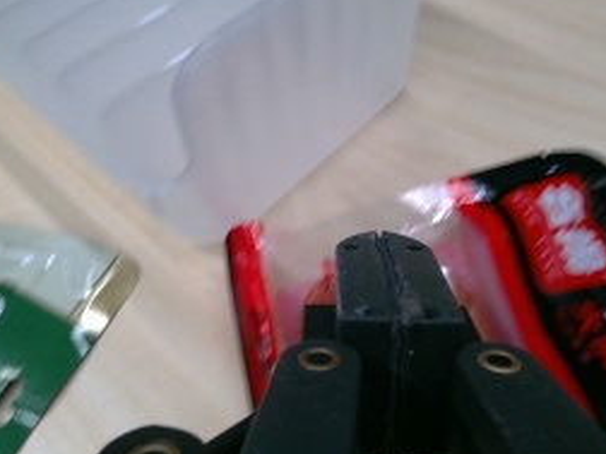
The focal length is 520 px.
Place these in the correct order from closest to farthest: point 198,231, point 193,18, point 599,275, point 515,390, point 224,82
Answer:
point 515,390 < point 224,82 < point 599,275 < point 198,231 < point 193,18

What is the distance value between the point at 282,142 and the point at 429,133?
0.246 feet

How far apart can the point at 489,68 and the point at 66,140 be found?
20.1 centimetres

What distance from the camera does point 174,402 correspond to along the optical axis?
0.175 metres

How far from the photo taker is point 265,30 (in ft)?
0.460

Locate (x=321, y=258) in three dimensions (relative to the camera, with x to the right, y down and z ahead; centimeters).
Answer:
(0.7, 1.2, 19.8)

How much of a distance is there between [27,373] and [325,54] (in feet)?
0.483

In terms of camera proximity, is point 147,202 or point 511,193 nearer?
point 511,193

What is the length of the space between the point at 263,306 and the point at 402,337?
10.5cm

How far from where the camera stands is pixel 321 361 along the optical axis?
0.071m

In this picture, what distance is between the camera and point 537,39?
248 mm

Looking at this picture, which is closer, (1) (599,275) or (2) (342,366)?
(2) (342,366)

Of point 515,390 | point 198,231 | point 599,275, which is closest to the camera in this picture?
point 515,390

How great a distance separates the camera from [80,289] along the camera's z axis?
195 mm

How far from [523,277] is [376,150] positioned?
0.278 ft

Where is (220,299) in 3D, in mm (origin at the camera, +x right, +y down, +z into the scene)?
(-30, 27, 194)

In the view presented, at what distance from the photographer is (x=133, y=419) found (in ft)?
0.568

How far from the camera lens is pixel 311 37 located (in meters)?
0.158

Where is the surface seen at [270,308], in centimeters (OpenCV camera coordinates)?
(-1.1, 2.7, 17.4)

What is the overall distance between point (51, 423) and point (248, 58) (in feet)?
0.443

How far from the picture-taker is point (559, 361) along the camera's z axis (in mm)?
153

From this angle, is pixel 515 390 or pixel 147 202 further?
pixel 147 202

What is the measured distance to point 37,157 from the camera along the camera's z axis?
0.245 meters
